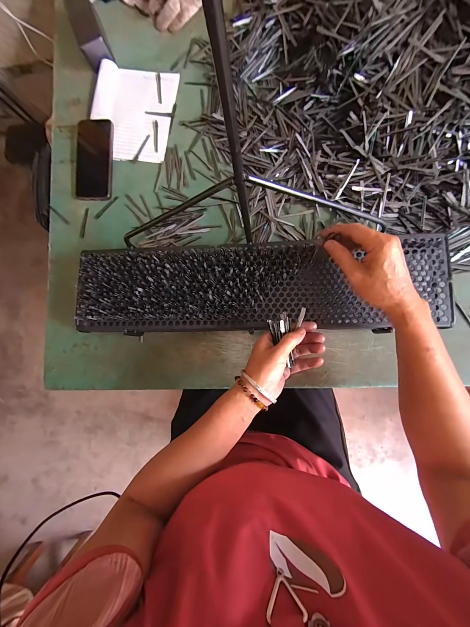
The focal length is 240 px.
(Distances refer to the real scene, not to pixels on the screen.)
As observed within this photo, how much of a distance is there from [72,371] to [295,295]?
0.464 meters

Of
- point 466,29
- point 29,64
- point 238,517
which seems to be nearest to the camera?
point 238,517

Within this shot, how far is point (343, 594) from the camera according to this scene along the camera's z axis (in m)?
0.170

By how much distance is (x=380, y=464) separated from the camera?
3.012ft

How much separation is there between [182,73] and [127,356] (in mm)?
605

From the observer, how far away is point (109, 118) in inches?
20.61

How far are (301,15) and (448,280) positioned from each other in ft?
1.827

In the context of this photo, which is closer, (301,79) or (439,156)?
(439,156)

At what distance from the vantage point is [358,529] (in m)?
0.210

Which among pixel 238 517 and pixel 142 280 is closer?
pixel 238 517

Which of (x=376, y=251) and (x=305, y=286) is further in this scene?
(x=305, y=286)

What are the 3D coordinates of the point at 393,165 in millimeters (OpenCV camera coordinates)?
(264, -244, 400)

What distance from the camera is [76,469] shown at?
110.6 centimetres

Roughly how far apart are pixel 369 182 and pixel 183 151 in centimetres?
36.9

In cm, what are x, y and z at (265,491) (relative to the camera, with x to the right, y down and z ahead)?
(3.4, 19.6, 25.2)

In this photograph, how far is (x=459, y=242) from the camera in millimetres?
412

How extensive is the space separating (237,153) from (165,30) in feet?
1.969

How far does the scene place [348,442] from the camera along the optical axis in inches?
37.92

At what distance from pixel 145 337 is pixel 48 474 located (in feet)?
3.985

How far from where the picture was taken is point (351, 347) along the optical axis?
420 millimetres

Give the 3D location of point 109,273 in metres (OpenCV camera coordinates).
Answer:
(-0.210, -0.066, 0.407)

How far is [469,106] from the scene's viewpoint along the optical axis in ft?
1.225

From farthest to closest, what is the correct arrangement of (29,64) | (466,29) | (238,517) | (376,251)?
(29,64) → (466,29) → (376,251) → (238,517)
